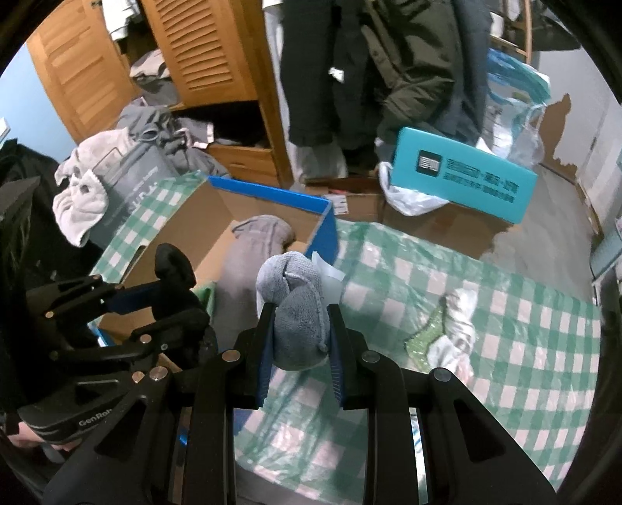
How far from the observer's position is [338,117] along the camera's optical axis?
1.745ft

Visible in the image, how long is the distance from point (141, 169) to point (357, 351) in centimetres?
71.2

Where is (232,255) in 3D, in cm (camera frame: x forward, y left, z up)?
(33.2, 9.7, -0.6)

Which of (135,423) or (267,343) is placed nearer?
(135,423)

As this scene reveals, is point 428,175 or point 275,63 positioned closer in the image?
point 428,175

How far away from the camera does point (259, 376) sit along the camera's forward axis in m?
0.07

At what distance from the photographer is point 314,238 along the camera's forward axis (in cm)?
24.9

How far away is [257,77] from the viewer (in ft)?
1.92

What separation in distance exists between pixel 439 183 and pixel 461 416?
1.648 feet

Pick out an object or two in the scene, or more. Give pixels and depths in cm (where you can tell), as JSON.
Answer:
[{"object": "bag", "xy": [128, 162], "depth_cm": 50.1}, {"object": "wooden wardrobe", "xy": [202, 51]}, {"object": "teal box", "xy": [462, 174], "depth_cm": 40.1}, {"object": "green checked tablecloth", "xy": [524, 349]}, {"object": "rolled grey sock", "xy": [295, 307], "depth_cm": 11.1}]

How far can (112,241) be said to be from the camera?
481 millimetres

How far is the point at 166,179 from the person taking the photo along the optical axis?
23.09 inches

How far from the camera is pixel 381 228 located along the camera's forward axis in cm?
36.1

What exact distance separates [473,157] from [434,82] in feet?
0.56

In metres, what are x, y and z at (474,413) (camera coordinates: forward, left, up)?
(0.045, -0.052, -0.049)

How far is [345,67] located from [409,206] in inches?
13.93

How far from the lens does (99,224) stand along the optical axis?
47.3cm

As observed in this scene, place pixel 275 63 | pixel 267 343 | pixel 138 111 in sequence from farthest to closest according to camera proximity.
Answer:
pixel 138 111 > pixel 275 63 > pixel 267 343
